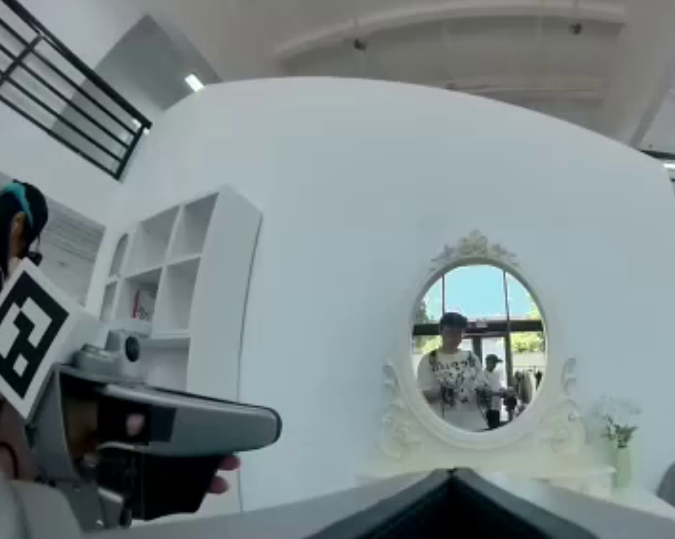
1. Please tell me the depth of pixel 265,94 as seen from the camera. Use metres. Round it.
1.9 m
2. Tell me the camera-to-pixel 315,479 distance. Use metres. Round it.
0.9 m
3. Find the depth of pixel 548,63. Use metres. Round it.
3.1 m
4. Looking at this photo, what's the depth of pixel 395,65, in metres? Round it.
3.6 m
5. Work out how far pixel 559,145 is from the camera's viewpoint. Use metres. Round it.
0.9 m
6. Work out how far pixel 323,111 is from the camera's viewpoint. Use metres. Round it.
1.6 m
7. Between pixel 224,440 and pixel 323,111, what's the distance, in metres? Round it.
1.7 m
